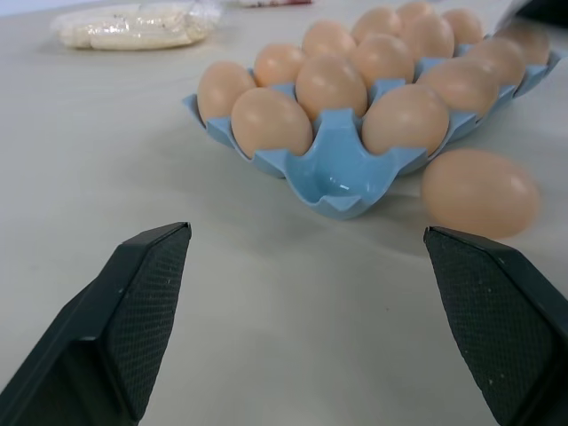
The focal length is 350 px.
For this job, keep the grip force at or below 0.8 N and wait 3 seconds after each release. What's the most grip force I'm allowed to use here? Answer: 0.8 N
What's the range from the camera to the egg carton at [342, 173]? Answer: It's about 18.4 cm away.
What's the camera depth reading for point [174, 233]? Answer: Depth: 9.1 cm.
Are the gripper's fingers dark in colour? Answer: Yes, they're black.
How distant is the egg carton at [342, 173] from point [174, 233]? Answer: Looks like 11.3 cm.
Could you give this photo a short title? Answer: Brown eggs in a blue tray
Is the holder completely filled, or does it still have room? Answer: It isn't quite full, as one cup at the near corner is empty.
